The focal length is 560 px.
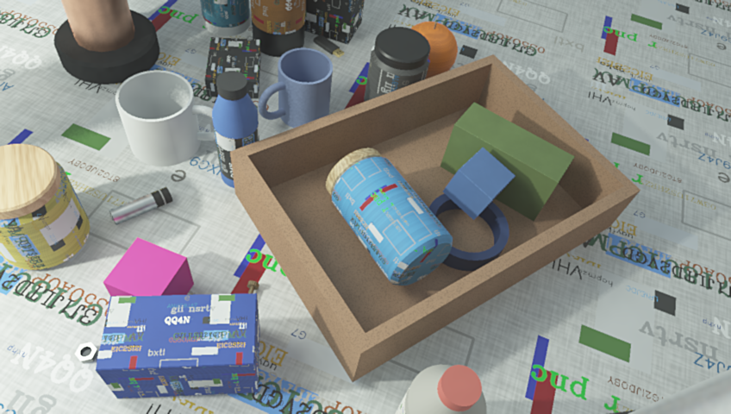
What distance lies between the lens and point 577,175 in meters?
0.687

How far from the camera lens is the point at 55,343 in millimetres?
529

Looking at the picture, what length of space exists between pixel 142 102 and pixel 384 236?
1.145 feet

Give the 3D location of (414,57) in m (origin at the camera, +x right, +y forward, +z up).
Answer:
(0.059, 0.679, 0.182)

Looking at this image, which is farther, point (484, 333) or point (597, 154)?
point (597, 154)

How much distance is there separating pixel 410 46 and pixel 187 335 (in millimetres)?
431

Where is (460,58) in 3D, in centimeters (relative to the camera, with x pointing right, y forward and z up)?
(14.6, 85.4, 22.8)

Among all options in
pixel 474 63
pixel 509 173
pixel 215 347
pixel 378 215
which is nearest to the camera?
pixel 215 347

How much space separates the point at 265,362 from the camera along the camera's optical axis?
542 millimetres

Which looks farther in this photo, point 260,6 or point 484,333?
point 260,6

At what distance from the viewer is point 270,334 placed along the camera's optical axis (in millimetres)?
559

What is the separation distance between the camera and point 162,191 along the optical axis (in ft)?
2.048

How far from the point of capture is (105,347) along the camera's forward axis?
1.503ft

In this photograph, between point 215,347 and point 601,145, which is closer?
point 215,347

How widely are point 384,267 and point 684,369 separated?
337mm

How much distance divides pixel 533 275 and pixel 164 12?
0.649 m

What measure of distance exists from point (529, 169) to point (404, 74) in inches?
7.55

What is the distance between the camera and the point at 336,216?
0.650 metres

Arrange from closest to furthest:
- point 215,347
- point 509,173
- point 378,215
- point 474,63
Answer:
point 215,347 < point 378,215 < point 509,173 < point 474,63

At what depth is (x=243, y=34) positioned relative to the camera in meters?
0.829

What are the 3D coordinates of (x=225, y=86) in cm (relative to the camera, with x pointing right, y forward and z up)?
(-13.9, 55.1, 11.9)

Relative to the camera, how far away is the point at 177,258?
53.7cm

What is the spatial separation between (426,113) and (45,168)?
1.461ft
